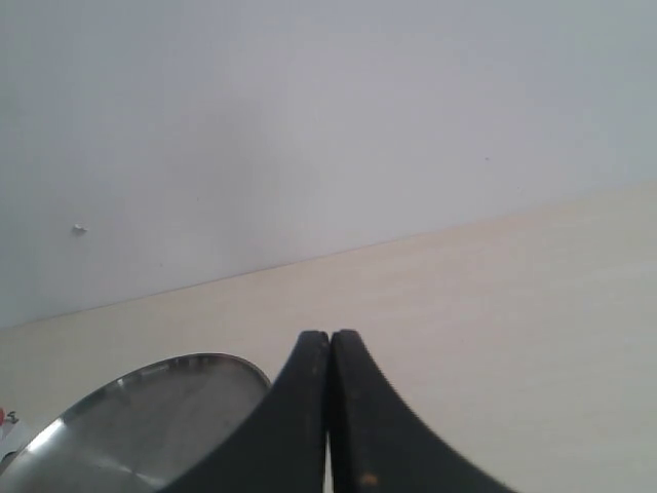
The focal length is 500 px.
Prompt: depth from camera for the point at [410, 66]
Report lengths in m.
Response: The point at [410, 66] sits about 0.543 metres away.

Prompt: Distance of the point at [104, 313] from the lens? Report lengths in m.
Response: Depth: 0.710 metres.

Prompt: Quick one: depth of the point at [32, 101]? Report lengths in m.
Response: 0.586 metres, roughly.

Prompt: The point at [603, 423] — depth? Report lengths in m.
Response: Around 0.341 metres.

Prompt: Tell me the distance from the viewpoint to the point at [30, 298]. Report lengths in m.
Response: Roughly 0.734 metres from the viewpoint.

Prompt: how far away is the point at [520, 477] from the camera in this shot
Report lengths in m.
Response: Maybe 0.323 metres.

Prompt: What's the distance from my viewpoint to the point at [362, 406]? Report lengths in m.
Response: 0.083 metres.

